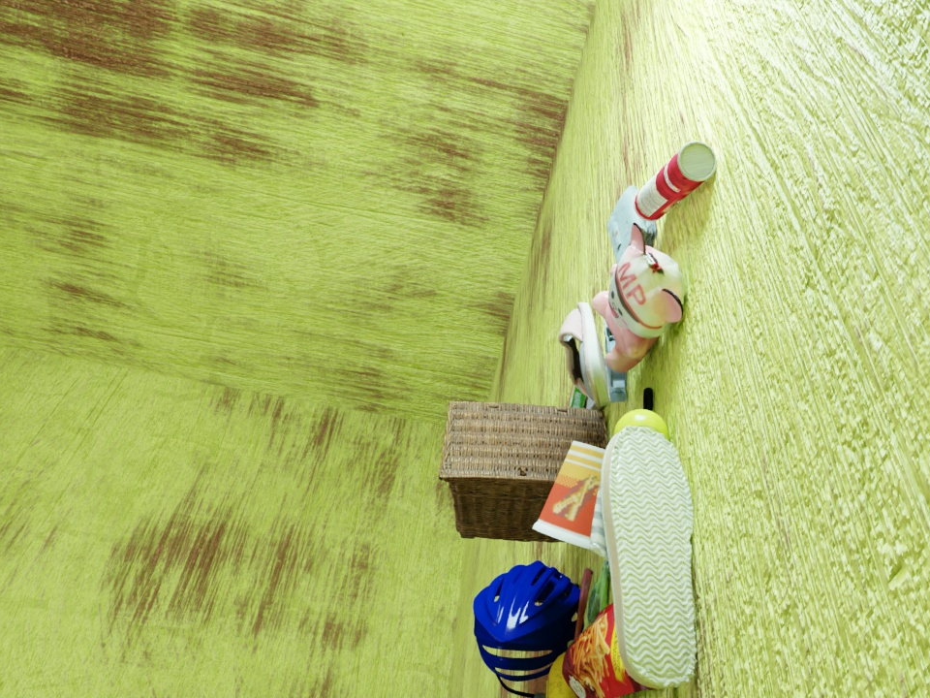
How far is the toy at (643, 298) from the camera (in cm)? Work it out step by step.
Edge pixels: (667, 254), (607, 365)
Physical span across the line of sight ~ 16.4 cm
Span in the image = sqrt((667 - 607)**2 + (365 - 254)**2) = 126 px
Focal length ~ 890 px
Depth = focal length * physical span / span in the image = 890 * 16.4 / 126 = 115.8 cm
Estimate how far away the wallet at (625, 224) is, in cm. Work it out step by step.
Edge pixels: (634, 185), (614, 260)
Physical span across the line of sight ~ 12.1 cm
Span in the image = sqrt((634 - 614)**2 + (260 - 185)**2) = 78 px
Depth = focal length * physical span / span in the image = 890 * 12.1 / 78 = 138.1 cm
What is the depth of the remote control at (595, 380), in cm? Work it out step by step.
Edge pixels: (594, 354), (599, 407)
Physical span across the line of sight ~ 8.8 cm
Span in the image = sqrt((599 - 594)**2 + (407 - 354)**2) = 53 px
Depth = focal length * physical span / span in the image = 890 * 8.8 / 53 = 147.8 cm
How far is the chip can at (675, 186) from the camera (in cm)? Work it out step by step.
Edge pixels: (636, 211), (711, 150)
Physical span across the line of sight ~ 12.9 cm
Span in the image = sqrt((711 - 636)**2 + (211 - 150)**2) = 97 px
Depth = focal length * physical span / span in the image = 890 * 12.9 / 97 = 118.4 cm
